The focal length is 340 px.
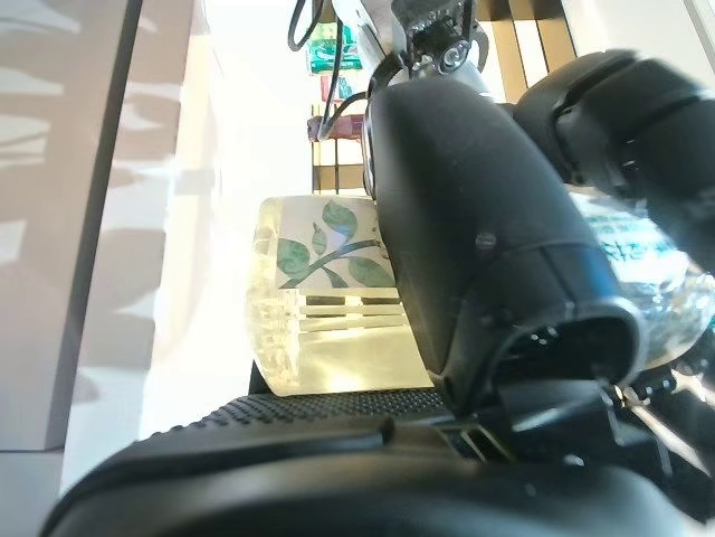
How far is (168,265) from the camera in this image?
0.213 meters

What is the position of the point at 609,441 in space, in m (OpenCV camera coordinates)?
(0.039, 0.027, 0.052)

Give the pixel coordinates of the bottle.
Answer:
(325, 303)

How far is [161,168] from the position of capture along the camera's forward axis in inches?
9.36

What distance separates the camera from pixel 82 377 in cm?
21.5

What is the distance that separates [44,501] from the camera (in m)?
0.201

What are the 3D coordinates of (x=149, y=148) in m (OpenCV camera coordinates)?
(-0.147, -0.082, 0.245)

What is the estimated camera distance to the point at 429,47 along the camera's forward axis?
6.75 inches

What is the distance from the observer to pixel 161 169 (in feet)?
0.779

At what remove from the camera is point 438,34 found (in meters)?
0.169

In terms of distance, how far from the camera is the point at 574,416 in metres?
0.051
